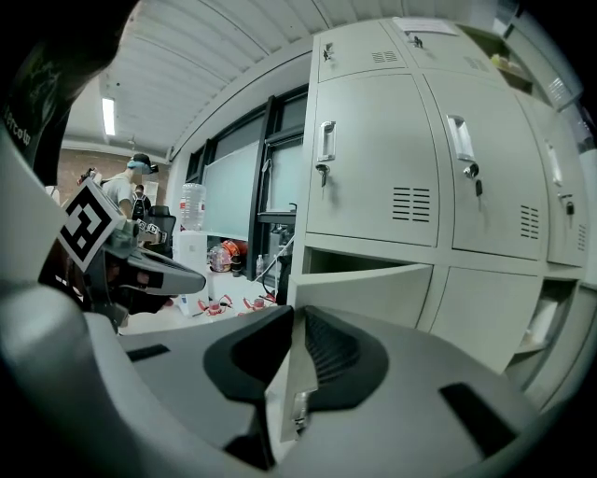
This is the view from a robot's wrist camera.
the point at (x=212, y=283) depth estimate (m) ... 1.4
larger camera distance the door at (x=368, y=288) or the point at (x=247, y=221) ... point at (x=247, y=221)
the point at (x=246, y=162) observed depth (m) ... 1.6
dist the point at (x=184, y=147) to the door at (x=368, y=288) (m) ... 4.2
